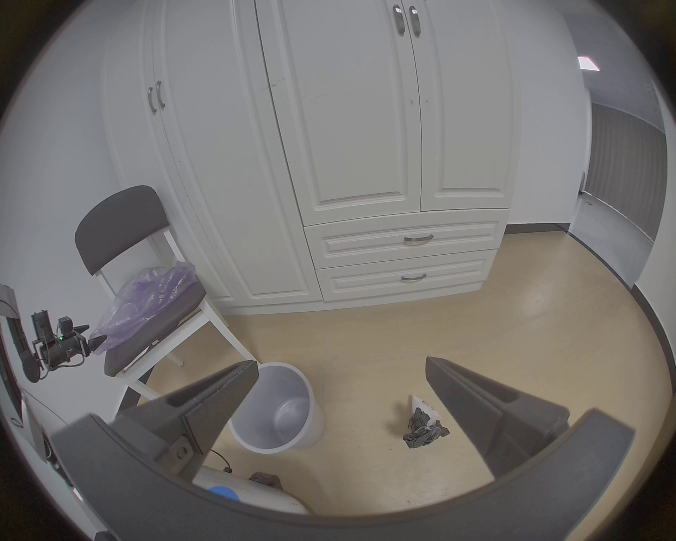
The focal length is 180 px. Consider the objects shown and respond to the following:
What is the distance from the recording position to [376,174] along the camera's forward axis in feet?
1.62

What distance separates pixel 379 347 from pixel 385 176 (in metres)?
0.61

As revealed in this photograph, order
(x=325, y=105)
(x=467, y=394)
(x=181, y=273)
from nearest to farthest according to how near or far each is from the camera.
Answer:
(x=467, y=394)
(x=325, y=105)
(x=181, y=273)

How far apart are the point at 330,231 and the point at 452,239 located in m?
0.46

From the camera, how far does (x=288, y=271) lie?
719 millimetres

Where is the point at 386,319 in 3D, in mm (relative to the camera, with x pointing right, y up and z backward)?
(220, -215, -778)

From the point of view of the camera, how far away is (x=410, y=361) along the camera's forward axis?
60.8 centimetres

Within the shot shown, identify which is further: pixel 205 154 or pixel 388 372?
pixel 388 372

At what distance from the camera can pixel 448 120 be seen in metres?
0.38

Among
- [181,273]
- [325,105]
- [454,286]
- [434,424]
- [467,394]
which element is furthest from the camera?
[454,286]

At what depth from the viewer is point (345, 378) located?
0.60 metres

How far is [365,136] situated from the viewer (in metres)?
0.43

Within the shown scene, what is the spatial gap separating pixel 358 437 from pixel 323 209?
0.72m

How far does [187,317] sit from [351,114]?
2.284ft

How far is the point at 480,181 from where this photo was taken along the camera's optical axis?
478 mm

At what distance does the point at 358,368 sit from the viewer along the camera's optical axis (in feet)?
2.04

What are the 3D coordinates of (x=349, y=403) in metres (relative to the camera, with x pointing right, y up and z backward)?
(0.042, -0.439, -0.527)

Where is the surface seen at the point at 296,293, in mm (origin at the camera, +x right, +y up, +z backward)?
(-179, -99, -798)

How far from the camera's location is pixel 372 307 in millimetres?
846

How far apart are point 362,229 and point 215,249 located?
0.59 metres

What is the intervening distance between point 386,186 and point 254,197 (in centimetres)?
41.7

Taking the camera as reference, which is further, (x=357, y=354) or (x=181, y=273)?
(x=357, y=354)

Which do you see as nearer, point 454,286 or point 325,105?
point 325,105
